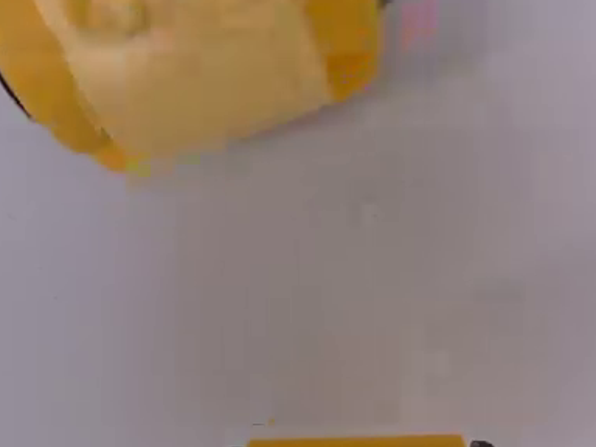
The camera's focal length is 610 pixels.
* **point (272, 362) observed depth:** 0.14 m
* **range point (149, 10) to point (142, 129):** 0.02 m
* **point (213, 152) to point (259, 348) straight line:** 0.05 m
* **far object point (213, 152) vs point (149, 10):** point (213, 152)
* **depth reading for point (142, 129):** 0.09 m
* **point (214, 318) depth:** 0.14 m
